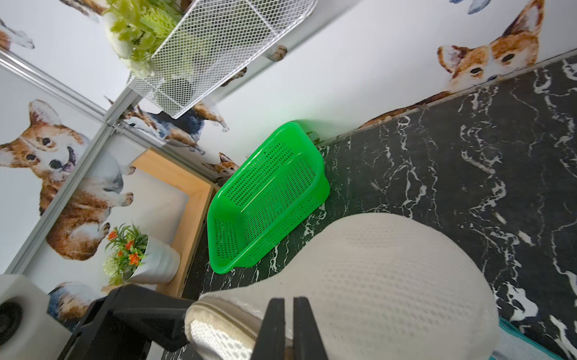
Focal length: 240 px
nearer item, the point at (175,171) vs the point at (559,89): point at (559,89)
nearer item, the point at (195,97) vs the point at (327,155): point at (195,97)
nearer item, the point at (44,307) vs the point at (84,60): point at (44,307)
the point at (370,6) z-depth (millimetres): 416
